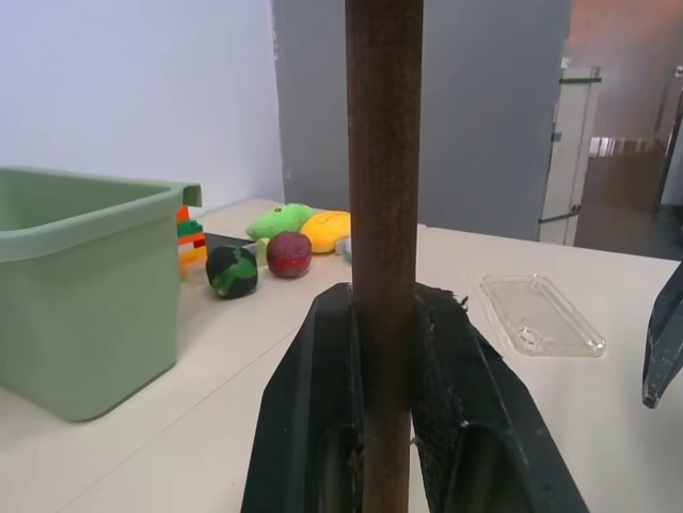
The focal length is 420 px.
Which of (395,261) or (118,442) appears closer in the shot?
(395,261)

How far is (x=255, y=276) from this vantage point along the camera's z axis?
1.599 feet

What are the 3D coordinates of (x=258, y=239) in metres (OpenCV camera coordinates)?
(-0.115, -0.025, 0.586)

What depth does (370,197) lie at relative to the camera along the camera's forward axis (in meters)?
0.073

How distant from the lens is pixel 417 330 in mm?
79

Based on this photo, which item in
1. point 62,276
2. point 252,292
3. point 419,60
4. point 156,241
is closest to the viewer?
point 419,60

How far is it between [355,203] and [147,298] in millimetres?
286

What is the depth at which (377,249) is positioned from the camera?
75 mm

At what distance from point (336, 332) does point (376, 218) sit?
0.82 inches

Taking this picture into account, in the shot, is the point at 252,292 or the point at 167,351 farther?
the point at 252,292

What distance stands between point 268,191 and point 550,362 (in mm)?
761

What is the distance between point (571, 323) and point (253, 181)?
71.2 centimetres

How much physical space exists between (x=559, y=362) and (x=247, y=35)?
80.8cm

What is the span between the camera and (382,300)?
0.255ft

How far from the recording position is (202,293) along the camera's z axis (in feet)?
1.599

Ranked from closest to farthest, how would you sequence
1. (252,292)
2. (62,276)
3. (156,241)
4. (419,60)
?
(419,60)
(62,276)
(156,241)
(252,292)

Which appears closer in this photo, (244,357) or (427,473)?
(427,473)

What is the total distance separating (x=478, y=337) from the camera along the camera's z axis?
7.1 centimetres

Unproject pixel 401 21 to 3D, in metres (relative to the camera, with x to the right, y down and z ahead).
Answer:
(0.009, -0.037, 0.065)

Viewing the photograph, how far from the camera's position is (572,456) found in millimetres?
260

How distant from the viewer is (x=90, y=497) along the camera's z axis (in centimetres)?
24.2

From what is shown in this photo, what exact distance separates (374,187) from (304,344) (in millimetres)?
29

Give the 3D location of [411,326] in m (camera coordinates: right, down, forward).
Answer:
(0.013, 0.013, 0.080)
